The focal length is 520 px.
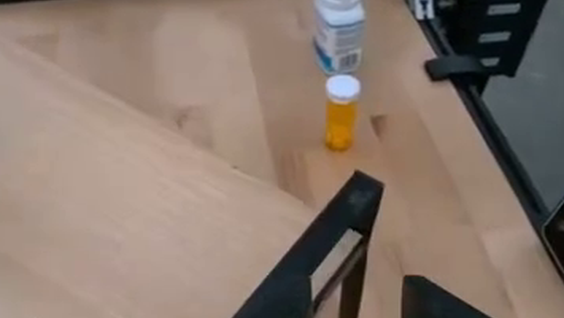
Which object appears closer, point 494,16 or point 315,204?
point 315,204

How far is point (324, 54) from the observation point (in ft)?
1.64

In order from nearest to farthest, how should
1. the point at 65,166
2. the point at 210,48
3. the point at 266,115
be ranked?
the point at 65,166, the point at 266,115, the point at 210,48

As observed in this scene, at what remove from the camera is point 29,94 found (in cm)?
27.0

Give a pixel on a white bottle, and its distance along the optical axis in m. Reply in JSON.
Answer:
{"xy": [337, 18], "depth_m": 0.467}

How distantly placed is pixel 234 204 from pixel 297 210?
0.03m

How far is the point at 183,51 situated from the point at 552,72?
1.78 m

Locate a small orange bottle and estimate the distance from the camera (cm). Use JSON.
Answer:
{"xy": [342, 110], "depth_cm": 41.0}

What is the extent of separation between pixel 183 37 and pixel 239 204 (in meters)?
0.38

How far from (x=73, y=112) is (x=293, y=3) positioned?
1.268 ft

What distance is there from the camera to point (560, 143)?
165.7 centimetres

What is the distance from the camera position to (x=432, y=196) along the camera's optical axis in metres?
0.41

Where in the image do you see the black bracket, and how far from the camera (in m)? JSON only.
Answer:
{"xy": [342, 239], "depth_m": 0.171}

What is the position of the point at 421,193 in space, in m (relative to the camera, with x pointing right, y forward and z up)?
(0.113, 0.411, -0.028)

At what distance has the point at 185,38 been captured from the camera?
0.55m

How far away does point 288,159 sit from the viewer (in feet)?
1.43

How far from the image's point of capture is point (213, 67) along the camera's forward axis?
20.59 inches

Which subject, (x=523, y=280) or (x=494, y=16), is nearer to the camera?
(x=523, y=280)

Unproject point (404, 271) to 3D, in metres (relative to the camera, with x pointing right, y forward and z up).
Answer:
(0.088, 0.361, -0.081)

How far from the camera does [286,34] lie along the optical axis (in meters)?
0.56
